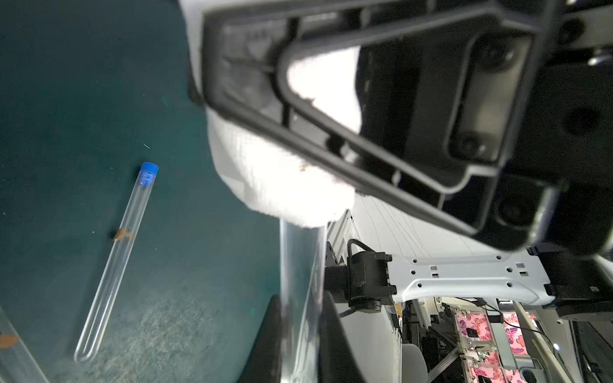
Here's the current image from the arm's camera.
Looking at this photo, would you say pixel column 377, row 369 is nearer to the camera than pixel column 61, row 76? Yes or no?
No

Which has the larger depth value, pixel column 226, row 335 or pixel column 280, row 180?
Pixel column 226, row 335

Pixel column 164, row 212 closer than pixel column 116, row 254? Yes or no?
No

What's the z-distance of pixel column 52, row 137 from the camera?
179 mm

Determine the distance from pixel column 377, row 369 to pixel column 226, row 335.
517 mm

